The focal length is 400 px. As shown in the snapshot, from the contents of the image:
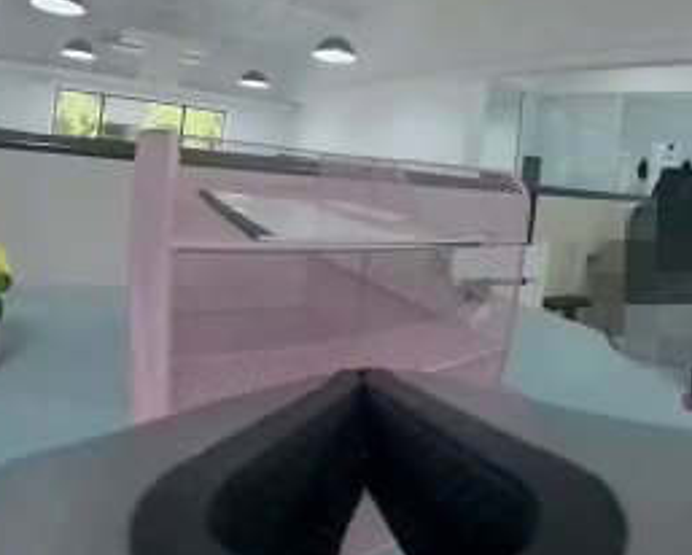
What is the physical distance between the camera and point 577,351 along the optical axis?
728 mm

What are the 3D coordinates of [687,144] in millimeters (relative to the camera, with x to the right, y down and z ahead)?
(3924, -1281, 3620)

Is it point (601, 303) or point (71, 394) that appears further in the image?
point (601, 303)

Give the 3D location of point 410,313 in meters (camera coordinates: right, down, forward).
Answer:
(0.059, 0.035, 0.383)

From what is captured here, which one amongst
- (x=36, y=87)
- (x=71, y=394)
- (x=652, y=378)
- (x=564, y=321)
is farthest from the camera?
(x=36, y=87)

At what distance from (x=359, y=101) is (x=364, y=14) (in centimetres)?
128.2

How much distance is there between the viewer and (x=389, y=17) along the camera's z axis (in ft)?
15.13

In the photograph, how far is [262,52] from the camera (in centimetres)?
553.8

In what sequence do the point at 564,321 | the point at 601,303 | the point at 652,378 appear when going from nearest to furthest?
the point at 652,378 → the point at 564,321 → the point at 601,303

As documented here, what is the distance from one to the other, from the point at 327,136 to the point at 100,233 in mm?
5394

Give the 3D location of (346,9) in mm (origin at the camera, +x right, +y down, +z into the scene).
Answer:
(-15, -3584, 4665)

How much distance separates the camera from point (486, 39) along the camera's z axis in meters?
3.70

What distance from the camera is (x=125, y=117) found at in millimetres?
5217

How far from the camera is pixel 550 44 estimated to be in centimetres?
320.5

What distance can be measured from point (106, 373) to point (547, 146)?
18.698 ft

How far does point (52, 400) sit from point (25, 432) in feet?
0.19

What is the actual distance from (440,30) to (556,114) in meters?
2.01

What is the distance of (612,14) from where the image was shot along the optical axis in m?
2.66

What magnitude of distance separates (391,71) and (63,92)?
187.34 inches

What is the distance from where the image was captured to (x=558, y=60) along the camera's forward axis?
3154mm

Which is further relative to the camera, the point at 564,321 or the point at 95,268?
the point at 564,321

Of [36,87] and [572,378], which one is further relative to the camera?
[36,87]

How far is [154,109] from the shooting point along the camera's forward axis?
5294 millimetres
